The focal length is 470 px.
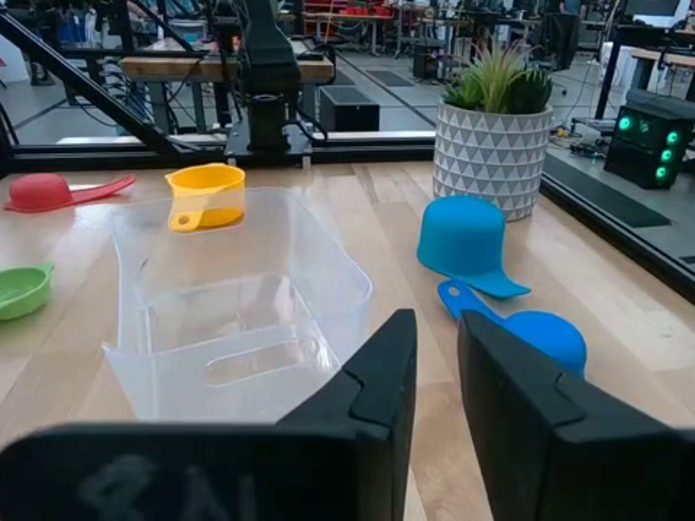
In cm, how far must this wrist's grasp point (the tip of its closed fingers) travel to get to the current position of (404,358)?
3.2

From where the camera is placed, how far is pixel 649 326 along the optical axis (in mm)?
351

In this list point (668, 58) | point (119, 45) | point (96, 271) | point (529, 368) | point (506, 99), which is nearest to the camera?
point (529, 368)

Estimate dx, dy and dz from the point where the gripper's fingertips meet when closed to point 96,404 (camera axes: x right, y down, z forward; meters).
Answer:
(-0.172, 0.069, 0.189)

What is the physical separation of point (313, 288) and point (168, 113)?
1669 millimetres

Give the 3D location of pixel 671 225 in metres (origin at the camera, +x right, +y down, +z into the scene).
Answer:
(1.836, -0.201, 2.476)

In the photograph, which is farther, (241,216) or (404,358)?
(241,216)

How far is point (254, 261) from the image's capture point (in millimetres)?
456

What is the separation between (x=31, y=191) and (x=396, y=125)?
299.8 centimetres

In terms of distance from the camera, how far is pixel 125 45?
1.914m

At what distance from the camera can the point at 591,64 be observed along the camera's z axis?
446.1cm

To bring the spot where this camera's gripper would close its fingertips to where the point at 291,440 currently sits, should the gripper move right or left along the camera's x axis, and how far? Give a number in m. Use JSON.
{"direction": "left", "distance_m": 0.025}

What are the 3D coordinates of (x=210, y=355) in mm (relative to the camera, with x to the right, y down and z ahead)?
(-67, 47, 240)

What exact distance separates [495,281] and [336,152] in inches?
15.82

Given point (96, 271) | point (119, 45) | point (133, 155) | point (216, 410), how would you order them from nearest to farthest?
point (216, 410) → point (96, 271) → point (133, 155) → point (119, 45)

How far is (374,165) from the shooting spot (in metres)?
0.717

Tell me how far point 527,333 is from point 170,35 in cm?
207.3

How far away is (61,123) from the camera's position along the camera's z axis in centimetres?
330.0

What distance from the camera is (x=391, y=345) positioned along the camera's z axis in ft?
0.272

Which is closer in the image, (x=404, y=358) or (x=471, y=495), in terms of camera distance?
(x=404, y=358)

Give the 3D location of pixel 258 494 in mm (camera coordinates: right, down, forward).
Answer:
(-7, 17, 35)

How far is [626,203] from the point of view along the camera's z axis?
2.750 meters

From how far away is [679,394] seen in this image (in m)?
0.284

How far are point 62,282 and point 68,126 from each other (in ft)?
10.910

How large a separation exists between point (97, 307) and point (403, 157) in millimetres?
491

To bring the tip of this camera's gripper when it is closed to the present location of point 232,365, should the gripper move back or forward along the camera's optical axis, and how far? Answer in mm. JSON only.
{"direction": "forward", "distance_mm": 214}

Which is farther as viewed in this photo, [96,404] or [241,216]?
[241,216]
